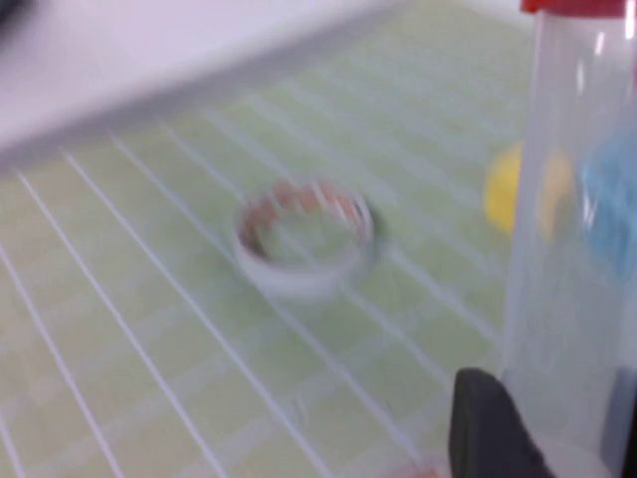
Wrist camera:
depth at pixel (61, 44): 64.4 cm.
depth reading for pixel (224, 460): 29.0 cm.
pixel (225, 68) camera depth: 58.6 cm.
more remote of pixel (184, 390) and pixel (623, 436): Pixel (184, 390).
